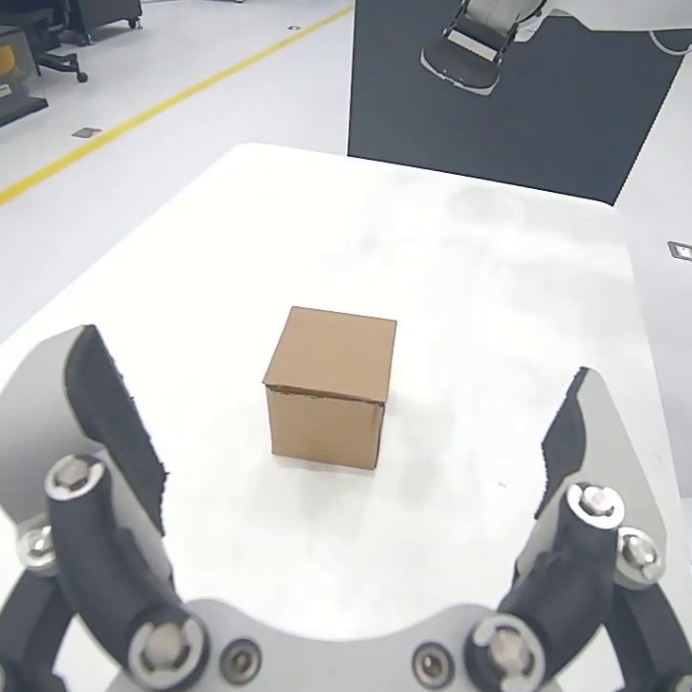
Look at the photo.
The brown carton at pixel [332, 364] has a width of 8.0 centimetres.
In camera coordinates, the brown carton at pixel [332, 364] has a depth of 30.6 centimetres.
